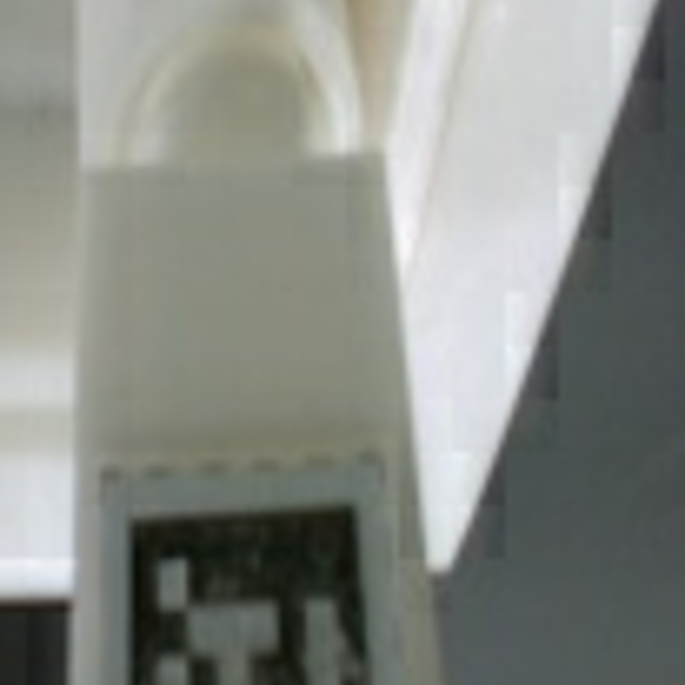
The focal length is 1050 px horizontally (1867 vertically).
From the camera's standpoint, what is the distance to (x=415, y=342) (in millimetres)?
143

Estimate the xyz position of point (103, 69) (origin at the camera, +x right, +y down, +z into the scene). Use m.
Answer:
(-0.027, -0.018, 0.117)

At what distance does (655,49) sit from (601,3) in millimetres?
50

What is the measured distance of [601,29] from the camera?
124mm

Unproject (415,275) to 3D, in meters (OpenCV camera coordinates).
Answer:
(0.009, -0.005, 0.137)

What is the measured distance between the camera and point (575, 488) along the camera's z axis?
0.718ft

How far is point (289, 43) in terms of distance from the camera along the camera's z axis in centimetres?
11.8

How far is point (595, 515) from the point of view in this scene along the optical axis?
0.22 meters

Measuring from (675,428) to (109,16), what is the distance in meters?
0.14

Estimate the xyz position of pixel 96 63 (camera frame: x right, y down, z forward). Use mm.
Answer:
(-28, -18, 119)

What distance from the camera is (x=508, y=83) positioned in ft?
0.41

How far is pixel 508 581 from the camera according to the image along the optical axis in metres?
0.23

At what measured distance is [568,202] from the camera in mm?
136

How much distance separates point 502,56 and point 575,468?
0.335ft

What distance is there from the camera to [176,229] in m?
0.08

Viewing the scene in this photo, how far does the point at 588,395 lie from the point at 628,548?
0.117ft
